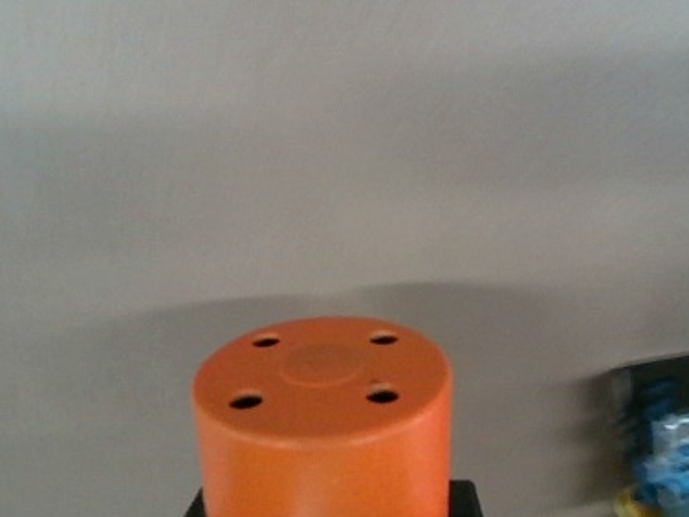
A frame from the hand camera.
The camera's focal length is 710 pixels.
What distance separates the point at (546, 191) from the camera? about 0.172 metres
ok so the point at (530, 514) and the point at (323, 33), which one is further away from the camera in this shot the point at (530, 514)
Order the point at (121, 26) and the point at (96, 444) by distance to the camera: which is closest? the point at (121, 26)
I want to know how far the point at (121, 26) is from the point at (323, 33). about 0.044 metres
